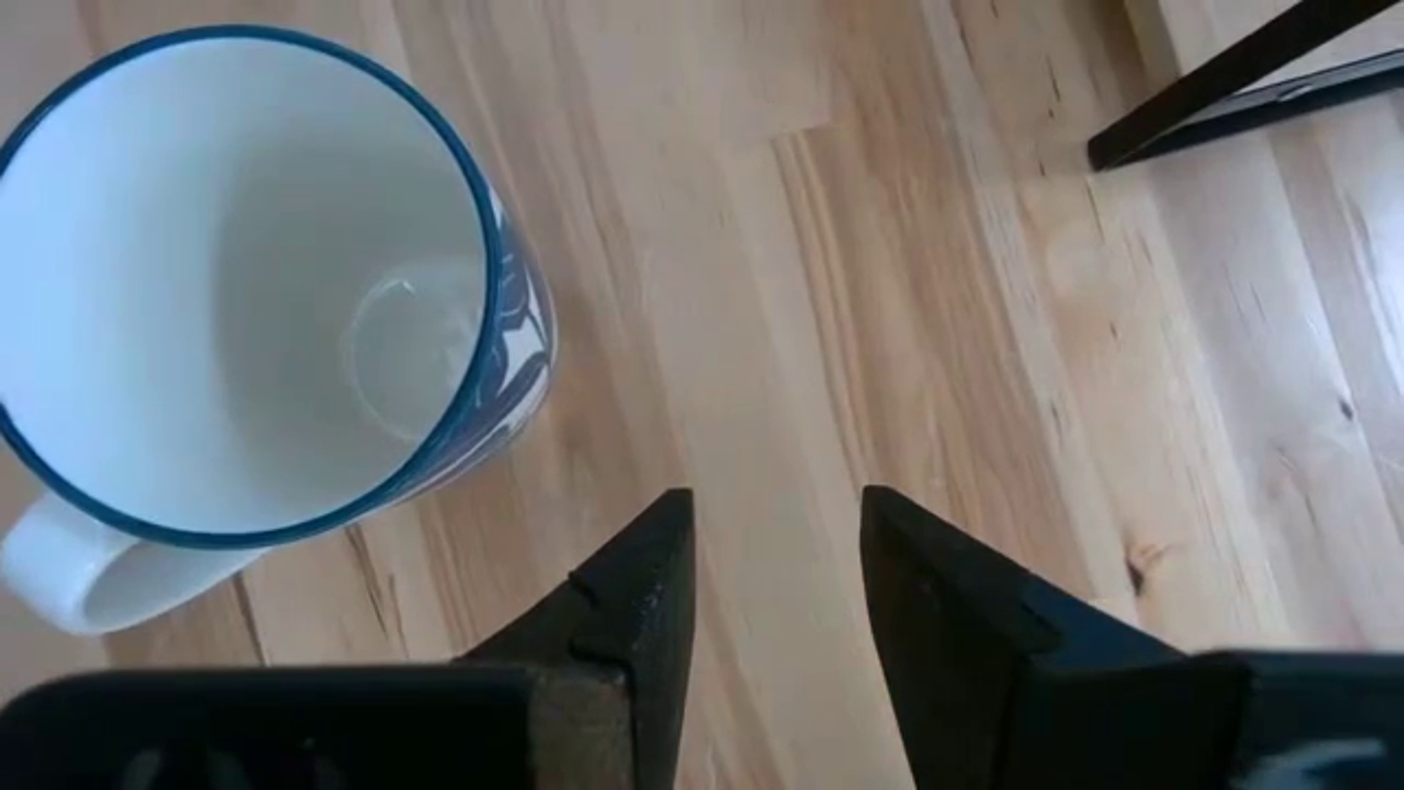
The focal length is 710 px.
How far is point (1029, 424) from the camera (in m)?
0.23
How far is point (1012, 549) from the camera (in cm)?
22.3
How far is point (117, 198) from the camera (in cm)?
12.6
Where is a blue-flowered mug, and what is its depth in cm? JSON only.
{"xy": [244, 288], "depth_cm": 16.2}
